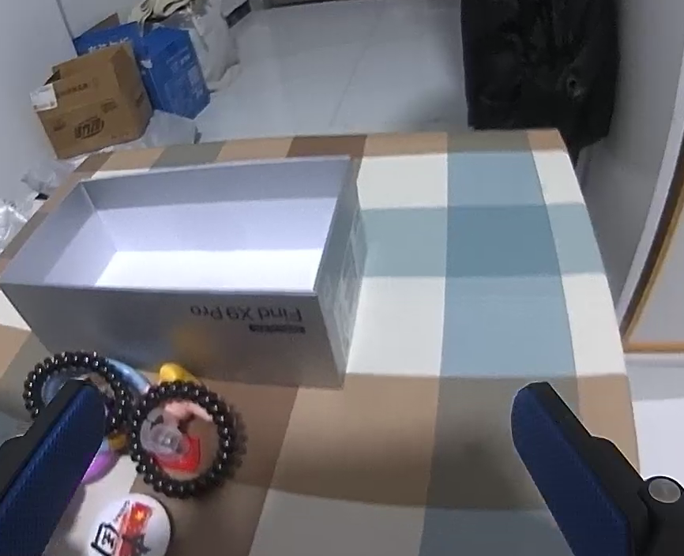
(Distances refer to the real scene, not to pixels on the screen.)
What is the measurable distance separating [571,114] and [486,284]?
30.0cm

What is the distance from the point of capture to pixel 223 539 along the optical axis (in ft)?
0.571

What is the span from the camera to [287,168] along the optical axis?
25.4cm

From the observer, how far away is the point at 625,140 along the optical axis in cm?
44.0

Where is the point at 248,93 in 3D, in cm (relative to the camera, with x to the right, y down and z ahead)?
(-31.3, -62.2, 154.5)

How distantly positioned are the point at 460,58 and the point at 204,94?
0.879 metres

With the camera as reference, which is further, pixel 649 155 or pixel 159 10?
pixel 159 10

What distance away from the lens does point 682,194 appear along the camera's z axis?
0.362m

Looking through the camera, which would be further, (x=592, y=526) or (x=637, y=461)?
(x=637, y=461)

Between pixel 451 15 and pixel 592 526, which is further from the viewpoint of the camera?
pixel 451 15

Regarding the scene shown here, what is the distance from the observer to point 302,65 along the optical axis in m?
1.650

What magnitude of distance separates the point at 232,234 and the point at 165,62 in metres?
1.226

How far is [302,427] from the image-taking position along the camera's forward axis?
0.209 metres

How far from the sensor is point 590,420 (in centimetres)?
18.4

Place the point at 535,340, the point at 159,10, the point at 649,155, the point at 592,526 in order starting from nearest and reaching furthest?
the point at 592,526 → the point at 535,340 → the point at 649,155 → the point at 159,10

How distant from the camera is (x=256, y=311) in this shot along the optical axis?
0.622 feet

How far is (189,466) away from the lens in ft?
0.651

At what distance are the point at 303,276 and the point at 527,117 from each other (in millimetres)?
347

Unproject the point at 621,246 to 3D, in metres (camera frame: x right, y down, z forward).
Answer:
(0.305, -0.029, 0.469)

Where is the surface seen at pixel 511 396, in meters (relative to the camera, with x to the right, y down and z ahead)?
(0.075, 0.053, 0.202)

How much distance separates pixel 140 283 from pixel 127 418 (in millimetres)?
120

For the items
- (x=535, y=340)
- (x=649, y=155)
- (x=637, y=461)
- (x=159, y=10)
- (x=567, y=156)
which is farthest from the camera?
(x=159, y=10)

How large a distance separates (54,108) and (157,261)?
103.9cm
